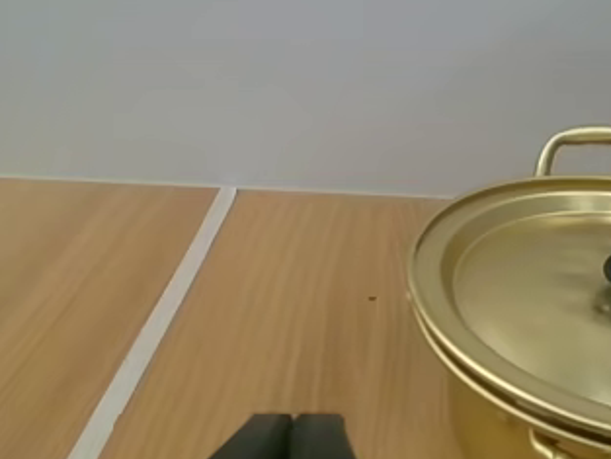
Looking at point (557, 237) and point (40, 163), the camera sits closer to point (557, 237).
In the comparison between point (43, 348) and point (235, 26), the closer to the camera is point (43, 348).
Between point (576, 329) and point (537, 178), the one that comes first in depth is point (576, 329).
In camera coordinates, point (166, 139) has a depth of 50 cm.
